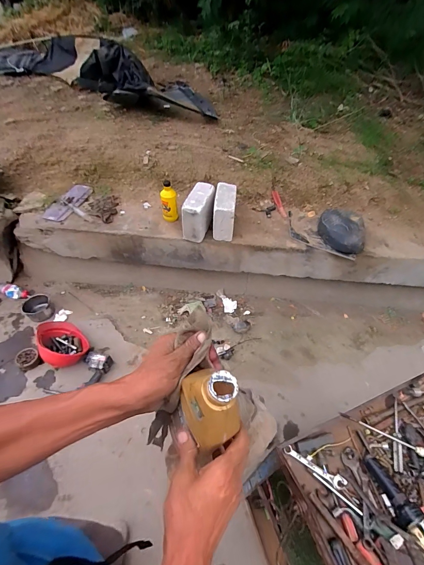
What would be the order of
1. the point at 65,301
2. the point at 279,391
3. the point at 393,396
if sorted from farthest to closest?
the point at 65,301
the point at 279,391
the point at 393,396

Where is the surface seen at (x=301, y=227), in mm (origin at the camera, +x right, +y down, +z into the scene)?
(503, -311, 1649)

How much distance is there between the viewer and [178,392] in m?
0.415

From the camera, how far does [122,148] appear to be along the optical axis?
1.857m

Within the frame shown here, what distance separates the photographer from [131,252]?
1.661 metres

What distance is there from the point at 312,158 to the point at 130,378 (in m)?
1.934

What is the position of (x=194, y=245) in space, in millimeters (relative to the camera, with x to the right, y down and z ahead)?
(-80, -194, 1571)

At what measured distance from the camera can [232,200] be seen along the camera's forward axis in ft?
4.805

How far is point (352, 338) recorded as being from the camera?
1729 millimetres

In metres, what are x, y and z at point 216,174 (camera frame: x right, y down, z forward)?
(0.037, -0.686, 1.901)

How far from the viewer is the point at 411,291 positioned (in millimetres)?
1733

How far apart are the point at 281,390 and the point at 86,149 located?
171.1 cm

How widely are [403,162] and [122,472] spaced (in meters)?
2.316

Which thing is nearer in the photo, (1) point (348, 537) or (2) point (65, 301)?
(1) point (348, 537)

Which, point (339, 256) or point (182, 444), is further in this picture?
point (339, 256)

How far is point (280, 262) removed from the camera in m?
1.602

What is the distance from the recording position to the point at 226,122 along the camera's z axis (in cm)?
233.8

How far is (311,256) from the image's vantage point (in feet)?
5.043

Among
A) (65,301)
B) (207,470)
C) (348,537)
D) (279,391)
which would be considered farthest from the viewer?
(65,301)

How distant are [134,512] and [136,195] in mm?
1505

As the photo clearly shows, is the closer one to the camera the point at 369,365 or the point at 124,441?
the point at 124,441

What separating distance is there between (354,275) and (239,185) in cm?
85.3

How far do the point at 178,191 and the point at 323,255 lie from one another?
921 millimetres
